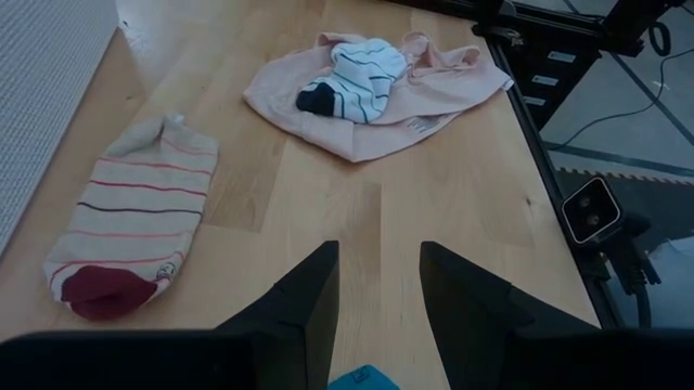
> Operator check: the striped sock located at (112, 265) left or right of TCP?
left
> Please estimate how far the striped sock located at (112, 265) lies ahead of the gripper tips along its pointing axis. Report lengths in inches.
3 in
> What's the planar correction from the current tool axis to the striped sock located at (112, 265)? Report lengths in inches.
6 in left / 2 in down
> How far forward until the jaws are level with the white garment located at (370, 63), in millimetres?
298 mm
